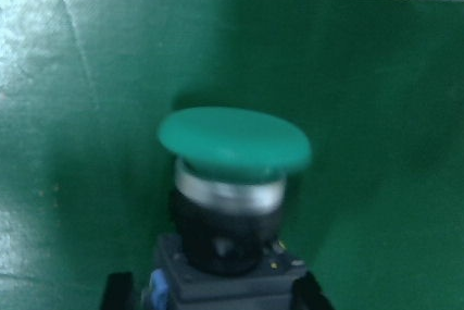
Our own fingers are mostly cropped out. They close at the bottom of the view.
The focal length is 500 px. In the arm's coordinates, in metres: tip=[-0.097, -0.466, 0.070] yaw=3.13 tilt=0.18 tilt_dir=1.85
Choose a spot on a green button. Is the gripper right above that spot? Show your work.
Green button: at (229, 145)
Going straight down, the gripper lands at: (208, 300)
Error right in the picture ≈ 0.005 m
Error up in the picture ≈ 0.055 m
Picture right, in the arm's axes = (cos(yaw), sin(yaw)) = (cos(3.13), sin(3.13)) = (-1.000, 0.012)
Picture up, in the arm's axes = (-sin(yaw), cos(yaw)) = (-0.012, -1.000)
Move = error right × picture right + error up × picture up = 0.005 × (-1.000, 0.012) + 0.055 × (-0.012, -1.000) = (-0.006, -0.055) m
Target = tip + move = (-0.097, -0.466) + (-0.006, -0.055) = (-0.103, -0.521) m
Distance to move = √((-0.006)² + (-0.055)²) = 0.055 m
Lined up (within 0.02 m)? 0.055 ≥ 0.02, so no
